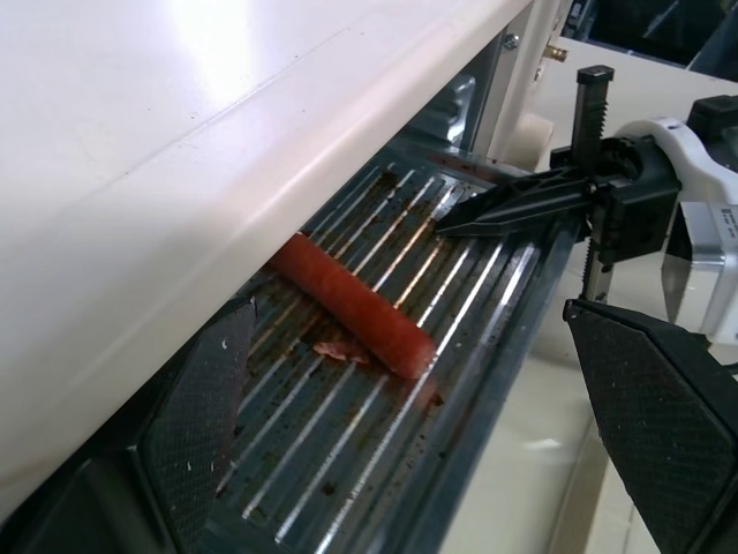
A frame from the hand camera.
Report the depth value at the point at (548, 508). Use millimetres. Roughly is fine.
221 mm
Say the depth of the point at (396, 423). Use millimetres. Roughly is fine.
180 mm
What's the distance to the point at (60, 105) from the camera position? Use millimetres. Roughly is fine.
90 mm
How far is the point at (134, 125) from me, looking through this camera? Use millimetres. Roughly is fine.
88 mm
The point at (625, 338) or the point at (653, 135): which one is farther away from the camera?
the point at (653, 135)
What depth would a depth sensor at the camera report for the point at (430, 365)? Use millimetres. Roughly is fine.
193 mm
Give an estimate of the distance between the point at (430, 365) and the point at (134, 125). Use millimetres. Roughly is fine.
144 mm
